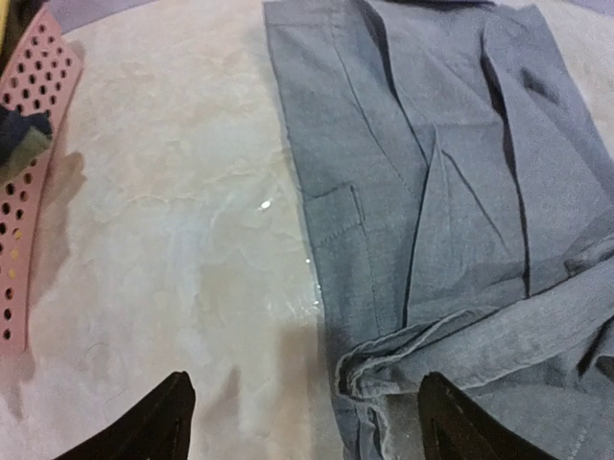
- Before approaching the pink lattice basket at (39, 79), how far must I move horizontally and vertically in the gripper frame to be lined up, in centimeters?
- Left 21.8 centimeters and up 11.7 centimeters.
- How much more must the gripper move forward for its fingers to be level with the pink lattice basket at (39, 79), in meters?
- ~0.157 meters.
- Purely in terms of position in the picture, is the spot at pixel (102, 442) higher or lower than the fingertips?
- Lower.
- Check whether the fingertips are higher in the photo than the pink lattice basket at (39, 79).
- No.
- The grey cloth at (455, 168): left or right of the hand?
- Right.
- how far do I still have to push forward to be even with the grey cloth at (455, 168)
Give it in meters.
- ~0.114 meters.
